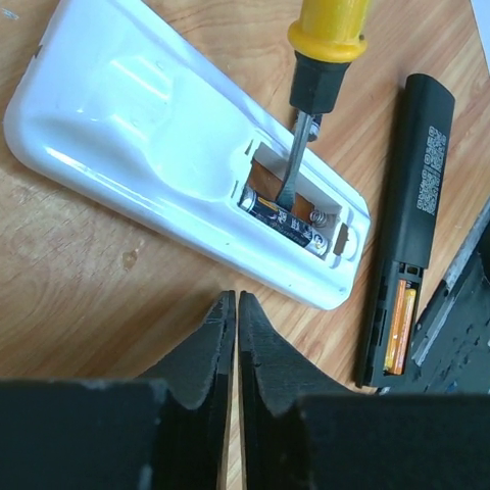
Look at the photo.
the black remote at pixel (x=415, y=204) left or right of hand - Right
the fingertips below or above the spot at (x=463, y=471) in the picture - Above
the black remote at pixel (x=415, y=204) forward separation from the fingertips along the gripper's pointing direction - 6.7 centimetres
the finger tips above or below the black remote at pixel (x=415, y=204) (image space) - Below
